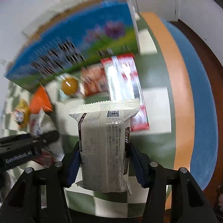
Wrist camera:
By my estimate, the grey-white wafer packet at pixel (105,145) is 9 centimetres from the camera.
In the real scene, the point at (159,103) and the grey-white wafer packet at pixel (105,145) are separated by 12 centimetres, point to point.
The distance between the lens and the point at (21,98) is 28 centimetres.
The vector from the point at (156,74) to the point at (151,181) has a length of 16 centimetres.
